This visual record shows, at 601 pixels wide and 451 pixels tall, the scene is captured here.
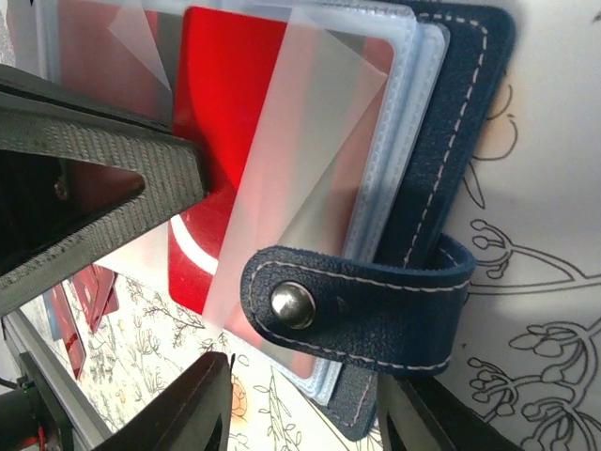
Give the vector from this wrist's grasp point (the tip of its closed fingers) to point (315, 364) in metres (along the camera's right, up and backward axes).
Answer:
(0.002, -0.001, -0.010)

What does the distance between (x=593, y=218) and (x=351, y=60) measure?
5.1 cm

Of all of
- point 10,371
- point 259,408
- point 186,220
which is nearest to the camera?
point 186,220

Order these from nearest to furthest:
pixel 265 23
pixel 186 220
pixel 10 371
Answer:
pixel 265 23, pixel 186 220, pixel 10 371

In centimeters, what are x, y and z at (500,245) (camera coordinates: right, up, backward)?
(3.7, -0.4, -7.4)

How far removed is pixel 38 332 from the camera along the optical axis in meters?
0.450

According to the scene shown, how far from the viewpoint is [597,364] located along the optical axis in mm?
65

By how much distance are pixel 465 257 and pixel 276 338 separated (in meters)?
0.040

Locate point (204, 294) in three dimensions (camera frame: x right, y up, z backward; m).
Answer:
(-0.028, -0.020, -0.119)

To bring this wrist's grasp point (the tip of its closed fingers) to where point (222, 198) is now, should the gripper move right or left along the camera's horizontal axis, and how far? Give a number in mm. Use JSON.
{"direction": "left", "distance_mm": 23}

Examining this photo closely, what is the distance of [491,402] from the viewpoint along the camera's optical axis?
0.261 ft

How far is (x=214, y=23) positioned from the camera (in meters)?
0.094

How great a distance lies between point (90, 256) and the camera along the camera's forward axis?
0.353ft

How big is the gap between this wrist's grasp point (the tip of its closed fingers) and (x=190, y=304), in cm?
4.8

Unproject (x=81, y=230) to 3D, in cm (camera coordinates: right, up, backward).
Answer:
(-5.8, -0.1, -10.5)

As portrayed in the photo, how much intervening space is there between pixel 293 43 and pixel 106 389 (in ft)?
0.935

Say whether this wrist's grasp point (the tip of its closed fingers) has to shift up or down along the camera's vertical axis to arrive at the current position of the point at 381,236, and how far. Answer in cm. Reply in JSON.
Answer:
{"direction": "up", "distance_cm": 3.3}

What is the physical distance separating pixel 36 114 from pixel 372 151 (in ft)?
0.258

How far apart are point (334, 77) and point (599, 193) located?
0.169 ft

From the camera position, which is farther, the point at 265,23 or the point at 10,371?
the point at 10,371

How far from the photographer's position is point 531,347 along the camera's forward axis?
73 mm

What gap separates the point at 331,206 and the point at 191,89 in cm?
4.7

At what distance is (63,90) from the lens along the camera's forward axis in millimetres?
117

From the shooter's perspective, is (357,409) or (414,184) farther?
(357,409)

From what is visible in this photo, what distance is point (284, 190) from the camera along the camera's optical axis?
96 mm

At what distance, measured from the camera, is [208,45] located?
0.315 ft

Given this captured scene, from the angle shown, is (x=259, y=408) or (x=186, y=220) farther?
(x=259, y=408)
